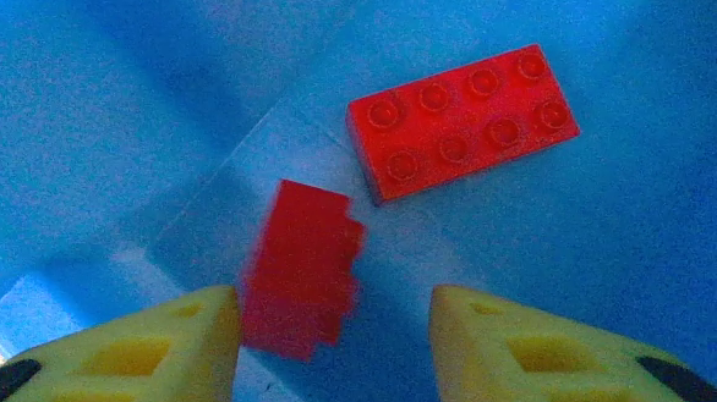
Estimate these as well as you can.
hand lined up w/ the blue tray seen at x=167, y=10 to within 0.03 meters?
No

